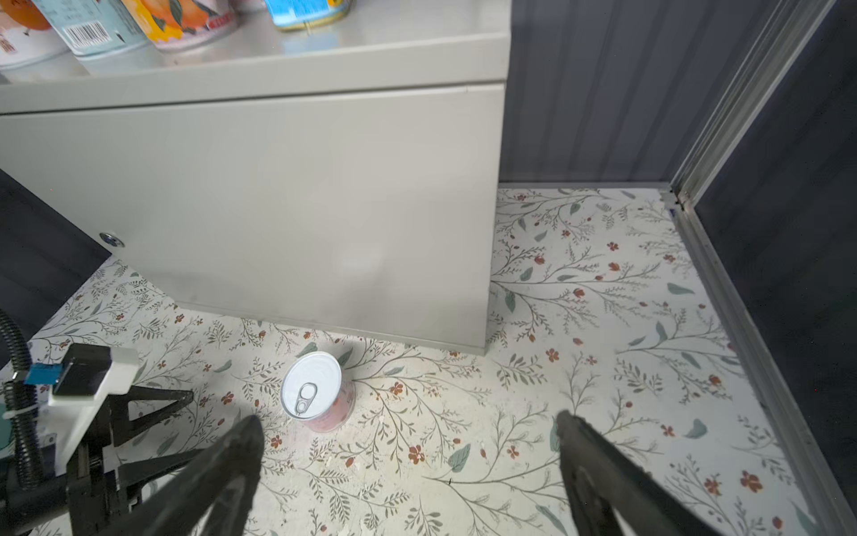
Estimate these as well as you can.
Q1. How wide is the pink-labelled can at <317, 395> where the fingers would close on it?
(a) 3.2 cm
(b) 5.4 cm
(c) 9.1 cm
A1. c

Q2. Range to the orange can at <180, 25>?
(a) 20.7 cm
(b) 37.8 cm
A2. a

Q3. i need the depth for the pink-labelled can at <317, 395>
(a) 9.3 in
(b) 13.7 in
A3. b

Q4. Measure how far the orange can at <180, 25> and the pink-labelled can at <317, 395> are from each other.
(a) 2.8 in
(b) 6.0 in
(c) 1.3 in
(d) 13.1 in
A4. d

